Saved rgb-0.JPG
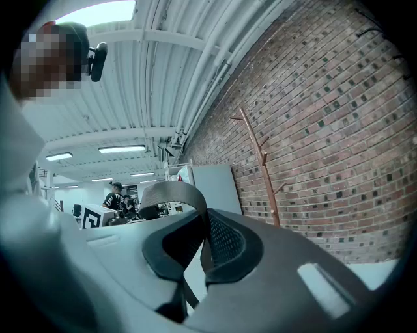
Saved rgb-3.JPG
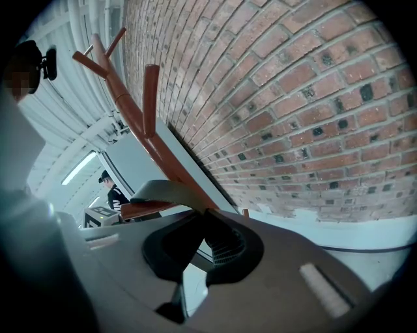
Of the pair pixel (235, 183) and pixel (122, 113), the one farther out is pixel (235, 183).
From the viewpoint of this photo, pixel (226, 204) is 0.9 metres away.
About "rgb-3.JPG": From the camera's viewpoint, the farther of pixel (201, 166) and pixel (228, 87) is pixel (201, 166).
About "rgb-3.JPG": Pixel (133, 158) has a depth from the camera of 0.6 metres.
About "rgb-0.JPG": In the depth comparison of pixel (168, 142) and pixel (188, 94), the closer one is pixel (188, 94).
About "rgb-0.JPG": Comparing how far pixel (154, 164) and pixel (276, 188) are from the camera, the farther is pixel (154, 164).
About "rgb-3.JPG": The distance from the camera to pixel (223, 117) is 0.4 metres.
